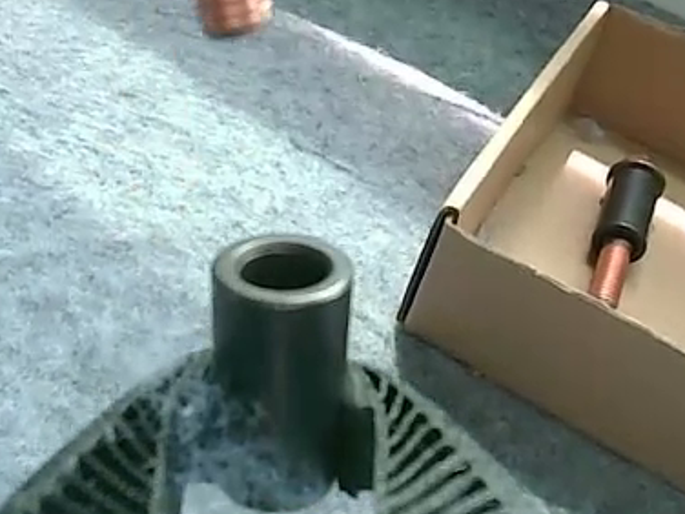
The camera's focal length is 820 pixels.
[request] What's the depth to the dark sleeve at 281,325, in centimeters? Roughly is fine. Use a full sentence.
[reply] By my estimate, the dark sleeve at 281,325 is 10 centimeters from the camera.
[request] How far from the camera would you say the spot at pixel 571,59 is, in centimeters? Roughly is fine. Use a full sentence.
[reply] The distance from the camera to the spot at pixel 571,59 is 28 centimeters.
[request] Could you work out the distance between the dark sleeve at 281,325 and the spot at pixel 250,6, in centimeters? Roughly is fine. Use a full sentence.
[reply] Going straight from the dark sleeve at 281,325 to the spot at pixel 250,6 covers 4 centimeters.
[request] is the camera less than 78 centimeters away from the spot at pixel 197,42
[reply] yes
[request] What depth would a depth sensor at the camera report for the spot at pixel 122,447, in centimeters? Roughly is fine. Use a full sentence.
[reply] The photo places the spot at pixel 122,447 at a depth of 10 centimeters.
